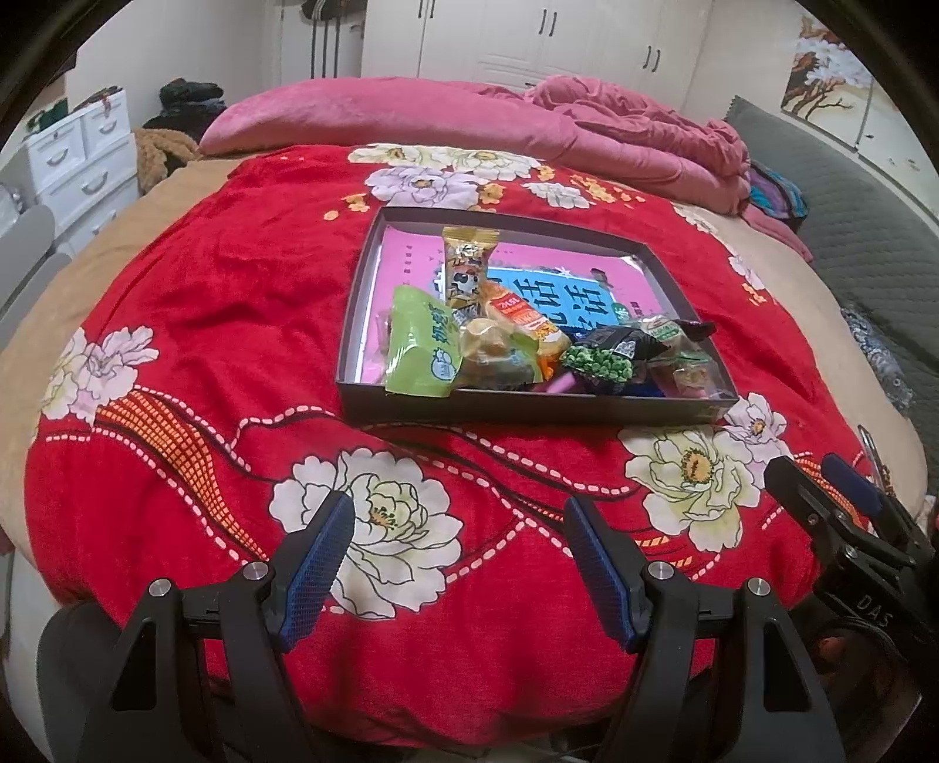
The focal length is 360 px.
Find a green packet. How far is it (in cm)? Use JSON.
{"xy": [425, 358], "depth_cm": 18.2}
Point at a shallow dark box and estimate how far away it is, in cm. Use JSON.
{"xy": [367, 404], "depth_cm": 20.6}
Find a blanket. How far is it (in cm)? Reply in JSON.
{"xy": [193, 435], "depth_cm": 17.8}
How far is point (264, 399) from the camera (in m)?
0.20
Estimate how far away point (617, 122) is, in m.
0.59
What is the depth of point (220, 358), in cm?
21.6
